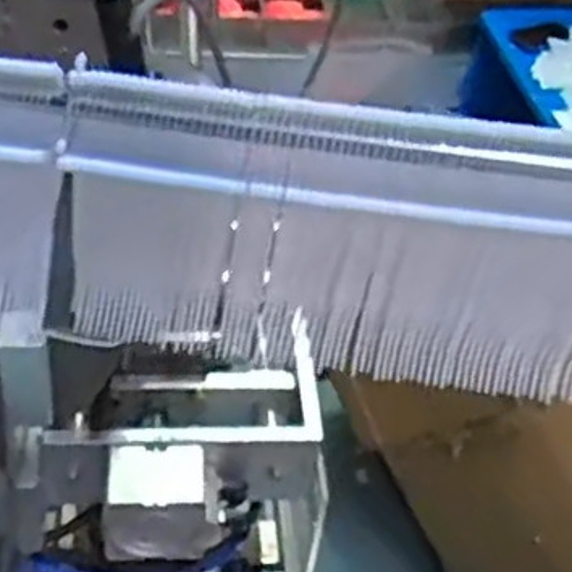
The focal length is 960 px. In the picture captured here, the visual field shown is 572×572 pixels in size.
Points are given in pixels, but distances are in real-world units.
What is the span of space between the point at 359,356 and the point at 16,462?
52.0cm

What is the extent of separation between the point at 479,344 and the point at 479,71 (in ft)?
6.79

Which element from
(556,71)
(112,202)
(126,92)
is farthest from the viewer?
(556,71)

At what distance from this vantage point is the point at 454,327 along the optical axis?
24.1 cm

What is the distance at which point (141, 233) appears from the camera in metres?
0.24

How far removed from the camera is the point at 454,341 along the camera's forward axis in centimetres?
24.3

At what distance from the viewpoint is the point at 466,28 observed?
214.4 cm

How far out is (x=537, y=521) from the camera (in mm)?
1146

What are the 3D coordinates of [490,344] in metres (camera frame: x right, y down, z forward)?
(0.051, 0.014, 0.243)

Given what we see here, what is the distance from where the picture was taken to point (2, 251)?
0.804 ft

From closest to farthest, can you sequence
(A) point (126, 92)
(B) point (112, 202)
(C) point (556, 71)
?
(A) point (126, 92) → (B) point (112, 202) → (C) point (556, 71)

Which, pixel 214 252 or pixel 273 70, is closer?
pixel 214 252

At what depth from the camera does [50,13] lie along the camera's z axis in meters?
0.45

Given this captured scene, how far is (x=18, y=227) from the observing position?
9.48 inches

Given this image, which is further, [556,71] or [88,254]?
[556,71]

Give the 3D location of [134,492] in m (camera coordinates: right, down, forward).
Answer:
(-0.111, 0.150, 0.713)

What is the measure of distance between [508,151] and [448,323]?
51 millimetres

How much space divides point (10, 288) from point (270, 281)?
69 millimetres

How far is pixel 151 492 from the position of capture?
2.342 feet

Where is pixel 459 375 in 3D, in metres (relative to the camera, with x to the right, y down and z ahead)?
(0.044, 0.022, 0.247)

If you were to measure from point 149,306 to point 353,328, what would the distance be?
5.3 centimetres

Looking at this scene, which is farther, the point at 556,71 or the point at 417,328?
the point at 556,71

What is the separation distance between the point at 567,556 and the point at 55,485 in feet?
2.12
